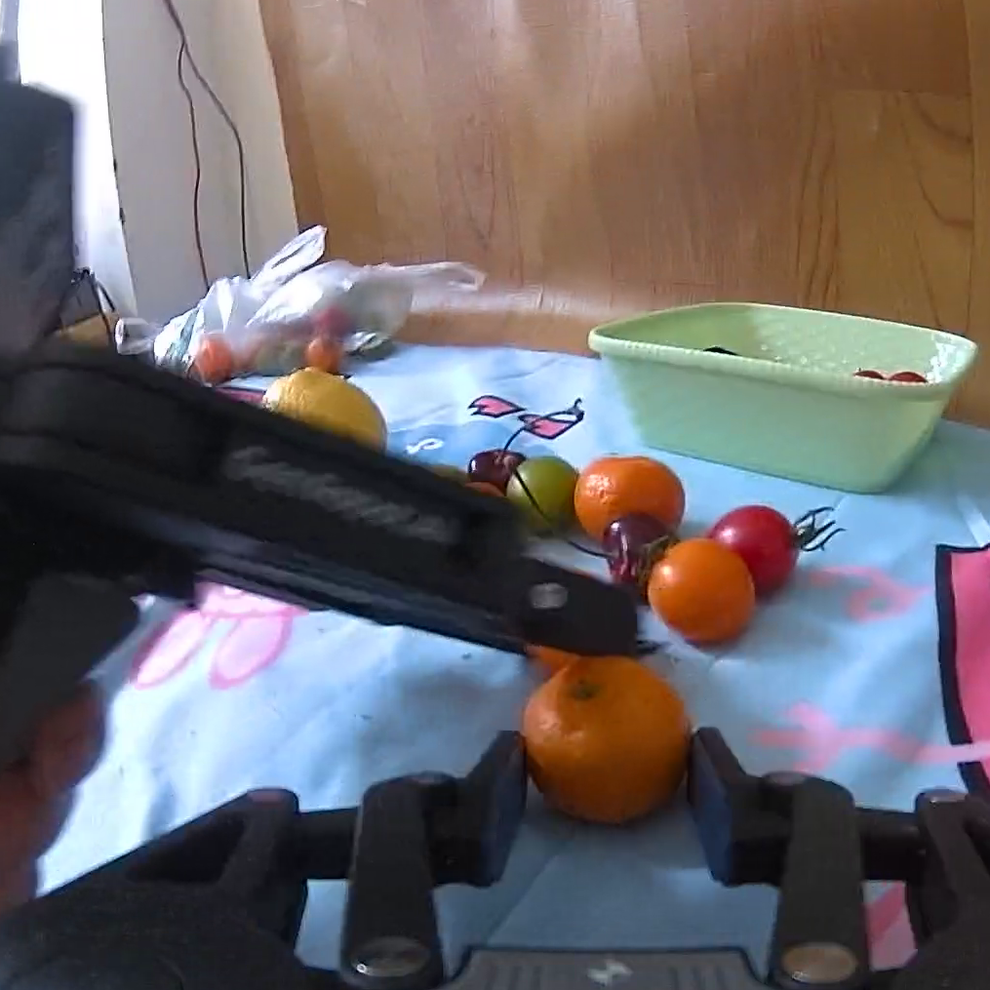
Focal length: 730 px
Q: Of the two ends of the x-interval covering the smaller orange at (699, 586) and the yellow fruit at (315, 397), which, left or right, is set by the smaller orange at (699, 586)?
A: Right
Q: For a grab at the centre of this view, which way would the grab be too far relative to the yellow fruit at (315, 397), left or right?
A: Right
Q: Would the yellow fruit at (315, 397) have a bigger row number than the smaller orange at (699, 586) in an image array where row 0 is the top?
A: No
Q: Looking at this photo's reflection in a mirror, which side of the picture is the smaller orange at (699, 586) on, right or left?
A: Left
